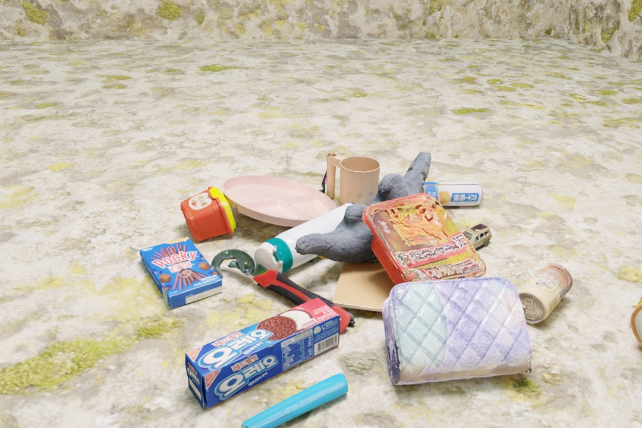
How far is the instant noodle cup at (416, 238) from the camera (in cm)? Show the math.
Opposite edges: (363, 214), (485, 271)
Real span across the view ≈ 22.3 cm
Span in pixels = √((485 − 363)² + (271 − 214)²) = 135 px
Focal length ≈ 550 px
Depth = focal length × real span ÷ span in pixels = 550 × 22.3 ÷ 135 = 90.9 cm
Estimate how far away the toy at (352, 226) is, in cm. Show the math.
Opposite edges: (297, 252), (430, 155)
Real span across the view ≈ 29.7 cm
Span in pixels = √((430 − 297)² + (252 − 155)²) = 165 px
Depth = focal length × real span ÷ span in pixels = 550 × 29.7 ÷ 165 = 99.0 cm
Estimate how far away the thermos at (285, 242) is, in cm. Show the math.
Opposite edges: (254, 253), (352, 204)
Real span across the view ≈ 19.7 cm
Span in pixels = √((352 − 254)² + (253 − 204)²) = 110 px
Depth = focal length × real span ÷ span in pixels = 550 × 19.7 ÷ 110 = 98.5 cm
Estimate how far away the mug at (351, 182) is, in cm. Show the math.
Opposite edges: (326, 178), (379, 178)
Real span across the view ≈ 11.2 cm
Span in pixels = 379 − 326 = 53 px
Depth = focal length × real span ÷ span in pixels = 550 × 11.2 ÷ 53 = 116.2 cm
